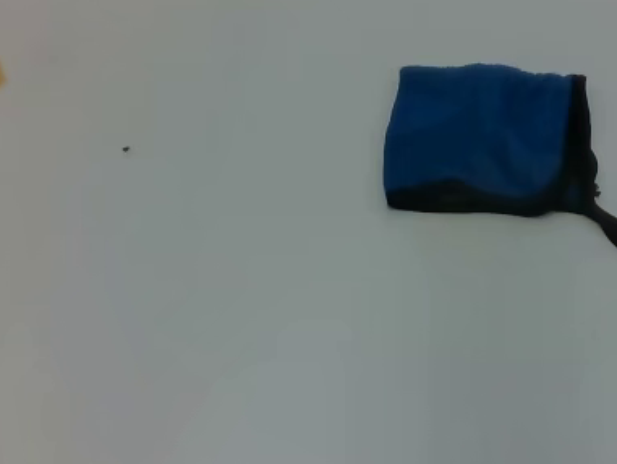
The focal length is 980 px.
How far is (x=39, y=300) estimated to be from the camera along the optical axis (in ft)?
1.790

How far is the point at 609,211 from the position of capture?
1.878 feet

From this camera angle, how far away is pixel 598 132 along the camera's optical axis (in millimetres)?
608

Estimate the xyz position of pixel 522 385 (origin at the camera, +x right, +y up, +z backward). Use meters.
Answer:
(0.112, -0.080, -0.510)

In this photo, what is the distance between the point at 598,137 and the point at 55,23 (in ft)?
1.173

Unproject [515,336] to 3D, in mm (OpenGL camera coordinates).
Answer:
(112, -57, -527)

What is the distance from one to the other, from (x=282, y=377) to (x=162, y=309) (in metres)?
0.078

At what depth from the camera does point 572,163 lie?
58.4cm

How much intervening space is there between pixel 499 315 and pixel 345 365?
3.55 inches

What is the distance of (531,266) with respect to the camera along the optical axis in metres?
0.552

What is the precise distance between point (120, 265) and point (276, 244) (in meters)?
0.088

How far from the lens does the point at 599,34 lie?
655 millimetres

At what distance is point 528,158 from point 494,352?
0.414 feet

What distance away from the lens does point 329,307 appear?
0.540 meters

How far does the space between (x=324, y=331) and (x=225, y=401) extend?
0.214 feet

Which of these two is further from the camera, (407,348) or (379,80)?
(379,80)

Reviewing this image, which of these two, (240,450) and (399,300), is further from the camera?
(399,300)

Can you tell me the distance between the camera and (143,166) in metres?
0.597

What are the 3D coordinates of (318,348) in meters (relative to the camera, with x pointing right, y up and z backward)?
(0.005, -0.062, -0.525)

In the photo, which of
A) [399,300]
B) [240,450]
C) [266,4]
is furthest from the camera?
[266,4]

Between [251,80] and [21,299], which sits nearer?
[21,299]

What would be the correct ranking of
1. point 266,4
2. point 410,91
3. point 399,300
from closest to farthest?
1. point 399,300
2. point 410,91
3. point 266,4

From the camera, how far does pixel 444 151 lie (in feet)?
1.907
